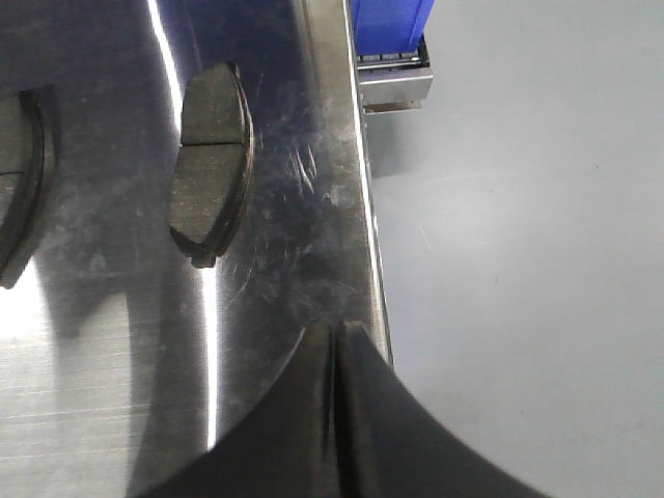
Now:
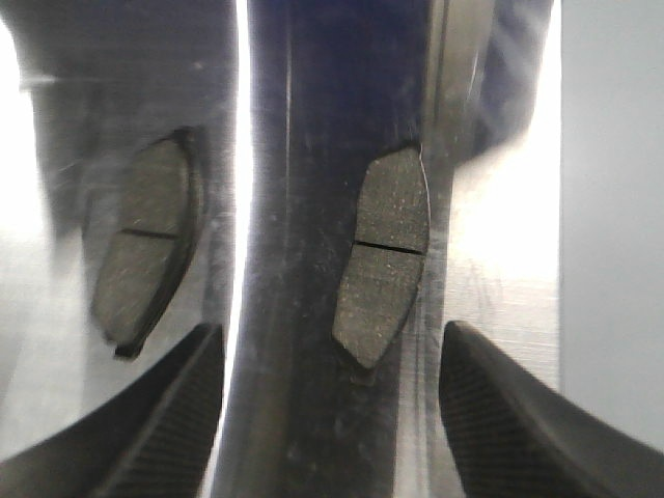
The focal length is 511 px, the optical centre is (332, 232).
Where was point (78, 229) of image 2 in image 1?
out of view
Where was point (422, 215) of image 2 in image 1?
[236, 111]
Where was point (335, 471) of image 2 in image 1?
[185, 348]
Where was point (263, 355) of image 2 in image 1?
[111, 263]
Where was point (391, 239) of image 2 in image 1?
[212, 135]
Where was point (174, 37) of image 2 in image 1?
[20, 21]
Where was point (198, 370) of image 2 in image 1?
on the gripper
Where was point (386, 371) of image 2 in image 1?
[223, 251]
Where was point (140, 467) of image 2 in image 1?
on the gripper
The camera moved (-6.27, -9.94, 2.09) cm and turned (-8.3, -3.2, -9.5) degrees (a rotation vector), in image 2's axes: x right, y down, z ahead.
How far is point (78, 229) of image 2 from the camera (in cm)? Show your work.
Same point in image 1: out of view, so can't triangulate
Depth by eye ≈ 27.5 cm
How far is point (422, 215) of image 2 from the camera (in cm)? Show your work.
Same point in image 1: (236, 111)
Lens distortion: small
Without the rotation = (236, 111) rotated by (8.3, 3.2, 9.5) degrees = (290, 18)
Disparity in y = 18 − 215 = -197 px
Pixels from centre = 18 − 232 = -214 px
Depth = (focal length × move down − pixels from centre × move ahead) ÷ disparity = (511 × (-9.94) − (-214) × 2.09) ÷ (-197) = (-5079.34 − (-447.26)) ÷ (-197) = -4632.08 ÷ (-197) = 23.5 cm
